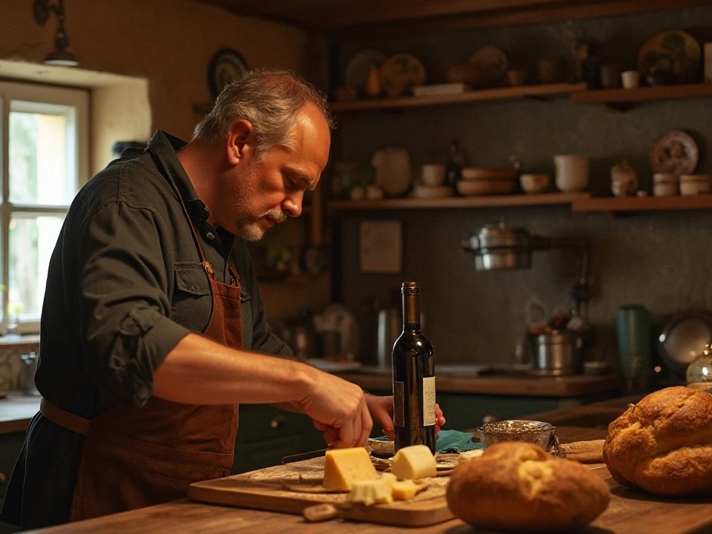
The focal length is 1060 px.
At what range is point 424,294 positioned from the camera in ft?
17.0

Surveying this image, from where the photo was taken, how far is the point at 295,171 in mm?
2139

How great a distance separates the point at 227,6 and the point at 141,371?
11.2ft

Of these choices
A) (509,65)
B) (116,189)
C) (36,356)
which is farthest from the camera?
(509,65)

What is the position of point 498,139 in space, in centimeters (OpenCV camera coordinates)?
(66, -59, 492)

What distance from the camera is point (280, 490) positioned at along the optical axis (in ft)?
5.79

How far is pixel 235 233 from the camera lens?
2.22 m

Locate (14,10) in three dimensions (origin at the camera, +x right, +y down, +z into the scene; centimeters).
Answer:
(-127, -96, 389)

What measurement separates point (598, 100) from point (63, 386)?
2990mm

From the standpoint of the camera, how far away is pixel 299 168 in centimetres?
214

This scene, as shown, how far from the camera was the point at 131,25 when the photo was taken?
14.2 feet

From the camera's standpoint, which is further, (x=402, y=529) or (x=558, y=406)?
(x=558, y=406)

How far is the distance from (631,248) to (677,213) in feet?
0.80

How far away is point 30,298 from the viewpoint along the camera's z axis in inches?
171

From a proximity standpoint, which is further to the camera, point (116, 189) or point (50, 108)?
point (50, 108)

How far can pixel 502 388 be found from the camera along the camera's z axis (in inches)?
166

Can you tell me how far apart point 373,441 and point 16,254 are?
2.59 meters

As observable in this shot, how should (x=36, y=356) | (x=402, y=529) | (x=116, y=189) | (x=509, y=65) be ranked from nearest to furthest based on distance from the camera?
1. (x=402, y=529)
2. (x=116, y=189)
3. (x=36, y=356)
4. (x=509, y=65)

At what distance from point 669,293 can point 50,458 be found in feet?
10.4

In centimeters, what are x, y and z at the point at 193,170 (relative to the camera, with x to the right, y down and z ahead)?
(-34, -20, 219)

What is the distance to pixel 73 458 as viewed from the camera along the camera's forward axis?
6.59 feet

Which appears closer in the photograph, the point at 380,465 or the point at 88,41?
the point at 380,465

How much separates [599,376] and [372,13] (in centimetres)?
195
